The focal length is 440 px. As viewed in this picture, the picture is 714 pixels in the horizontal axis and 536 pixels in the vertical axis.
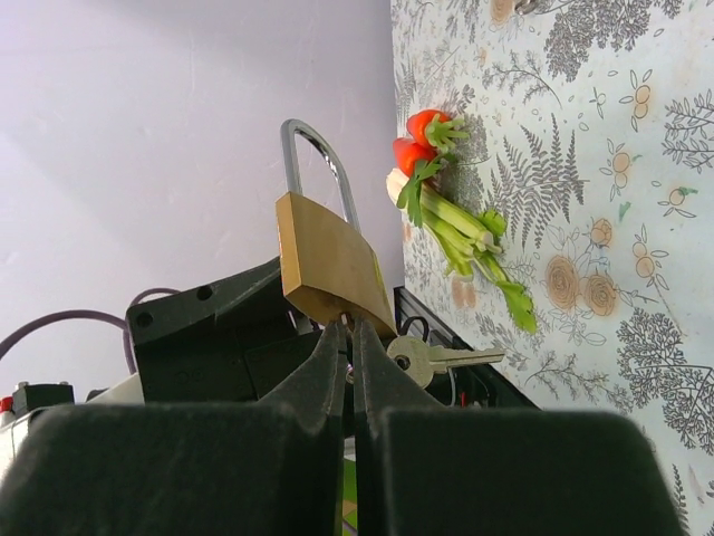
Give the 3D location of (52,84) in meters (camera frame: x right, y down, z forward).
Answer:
(-0.482, -0.299, 0.687)

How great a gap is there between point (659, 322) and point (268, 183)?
649mm

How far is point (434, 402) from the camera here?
80 mm

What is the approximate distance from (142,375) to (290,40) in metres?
0.675

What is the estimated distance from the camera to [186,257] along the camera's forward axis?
770mm

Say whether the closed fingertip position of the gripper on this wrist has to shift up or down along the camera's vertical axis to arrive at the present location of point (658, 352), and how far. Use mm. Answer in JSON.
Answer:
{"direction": "down", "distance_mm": 24}

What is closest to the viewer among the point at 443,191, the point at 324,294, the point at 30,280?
the point at 324,294

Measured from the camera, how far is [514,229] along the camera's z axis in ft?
1.233

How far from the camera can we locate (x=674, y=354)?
0.224m

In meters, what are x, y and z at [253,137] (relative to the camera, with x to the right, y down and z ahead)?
(-0.177, -0.231, 0.749)

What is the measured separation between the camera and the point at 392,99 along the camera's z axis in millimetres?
771

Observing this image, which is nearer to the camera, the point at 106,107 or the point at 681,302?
the point at 681,302

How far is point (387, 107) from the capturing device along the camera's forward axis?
0.772 metres

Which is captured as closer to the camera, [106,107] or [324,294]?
[324,294]

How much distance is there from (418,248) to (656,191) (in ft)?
1.496

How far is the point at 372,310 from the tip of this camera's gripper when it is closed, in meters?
0.015

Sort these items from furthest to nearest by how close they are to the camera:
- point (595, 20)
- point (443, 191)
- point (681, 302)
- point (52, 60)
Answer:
point (52, 60)
point (443, 191)
point (595, 20)
point (681, 302)

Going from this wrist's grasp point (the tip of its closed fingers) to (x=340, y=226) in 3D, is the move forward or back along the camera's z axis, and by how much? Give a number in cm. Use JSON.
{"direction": "forward", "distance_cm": 2.8}

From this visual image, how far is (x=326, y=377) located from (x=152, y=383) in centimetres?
15.7

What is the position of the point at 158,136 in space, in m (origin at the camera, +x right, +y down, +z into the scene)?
(-0.331, -0.227, 0.726)

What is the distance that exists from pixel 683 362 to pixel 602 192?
10.6cm

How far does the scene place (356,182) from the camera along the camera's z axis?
790 millimetres

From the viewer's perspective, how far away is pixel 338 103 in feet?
2.491

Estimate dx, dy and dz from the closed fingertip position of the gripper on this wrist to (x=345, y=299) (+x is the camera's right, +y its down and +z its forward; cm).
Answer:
(-0.3, -1.0, 0.3)

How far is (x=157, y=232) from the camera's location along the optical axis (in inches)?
29.69

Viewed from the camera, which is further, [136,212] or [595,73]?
[136,212]

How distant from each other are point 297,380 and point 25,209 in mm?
827
